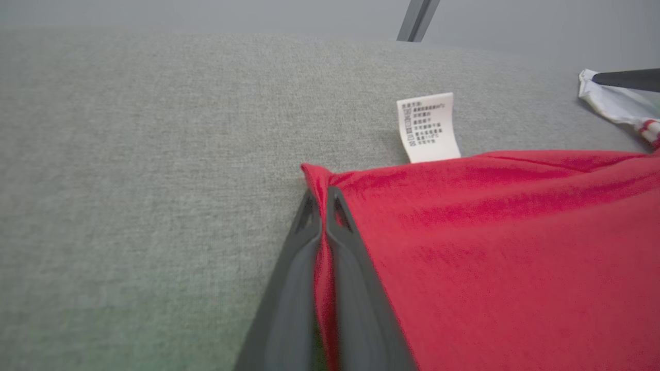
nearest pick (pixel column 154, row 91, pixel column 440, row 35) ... pixel column 154, row 91
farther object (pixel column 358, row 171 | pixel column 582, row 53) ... pixel column 582, row 53
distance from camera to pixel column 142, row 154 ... 10.7 cm
